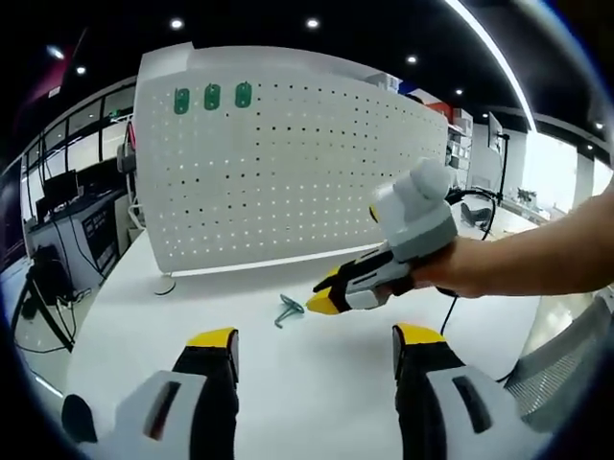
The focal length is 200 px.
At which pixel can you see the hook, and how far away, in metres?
(288, 310), 0.279 metres

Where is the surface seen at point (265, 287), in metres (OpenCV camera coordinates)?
(-0.080, 0.091, 0.332)

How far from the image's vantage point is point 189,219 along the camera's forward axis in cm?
30.4

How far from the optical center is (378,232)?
46.9cm

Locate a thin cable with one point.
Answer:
(452, 306)

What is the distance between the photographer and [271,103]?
0.275 m

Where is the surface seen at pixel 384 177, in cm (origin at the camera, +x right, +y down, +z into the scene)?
(15.7, -12.4, 41.2)

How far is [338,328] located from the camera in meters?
0.259

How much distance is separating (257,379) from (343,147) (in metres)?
0.387

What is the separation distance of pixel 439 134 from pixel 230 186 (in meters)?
0.530

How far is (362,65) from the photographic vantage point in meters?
2.384

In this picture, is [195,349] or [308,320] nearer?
[195,349]

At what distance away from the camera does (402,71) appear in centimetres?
246.7

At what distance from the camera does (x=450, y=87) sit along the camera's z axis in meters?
2.587

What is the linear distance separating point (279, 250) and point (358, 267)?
0.196m

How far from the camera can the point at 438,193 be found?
0.132 m

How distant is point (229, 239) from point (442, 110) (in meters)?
5.087

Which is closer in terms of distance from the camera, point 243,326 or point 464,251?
point 464,251

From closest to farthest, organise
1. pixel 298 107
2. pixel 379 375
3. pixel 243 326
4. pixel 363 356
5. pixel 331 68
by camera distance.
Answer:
pixel 379 375 → pixel 363 356 → pixel 243 326 → pixel 298 107 → pixel 331 68
